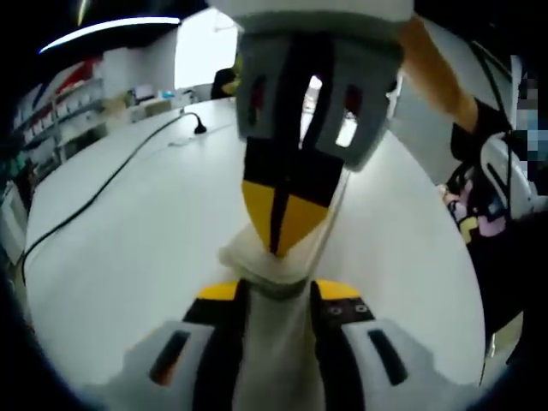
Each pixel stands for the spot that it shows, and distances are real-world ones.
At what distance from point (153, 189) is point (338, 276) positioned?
0.24 metres

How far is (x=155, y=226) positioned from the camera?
15.3 centimetres

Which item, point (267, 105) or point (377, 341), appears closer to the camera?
point (377, 341)

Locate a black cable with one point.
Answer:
(200, 129)

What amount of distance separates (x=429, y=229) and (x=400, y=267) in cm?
10.8

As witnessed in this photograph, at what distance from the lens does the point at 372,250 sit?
0.511 feet

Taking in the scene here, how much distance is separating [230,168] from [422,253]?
28.3 cm

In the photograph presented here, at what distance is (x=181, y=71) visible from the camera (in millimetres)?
2586

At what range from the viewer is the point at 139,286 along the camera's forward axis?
100 mm

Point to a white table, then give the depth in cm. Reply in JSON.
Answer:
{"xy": [145, 231], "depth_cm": 14.6}

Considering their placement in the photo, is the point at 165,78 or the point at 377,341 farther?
the point at 165,78

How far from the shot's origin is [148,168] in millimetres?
250

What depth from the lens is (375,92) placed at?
0.06 meters

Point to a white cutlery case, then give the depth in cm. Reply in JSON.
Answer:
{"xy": [274, 342], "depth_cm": 8.8}

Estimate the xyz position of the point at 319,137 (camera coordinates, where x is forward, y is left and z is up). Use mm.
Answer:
(74, -18, 29)

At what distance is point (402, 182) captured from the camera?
0.936ft

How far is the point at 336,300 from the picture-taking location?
0.256ft

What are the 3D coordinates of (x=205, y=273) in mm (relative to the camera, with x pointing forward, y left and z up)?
(124, 57, -54)

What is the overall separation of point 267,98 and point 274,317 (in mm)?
130
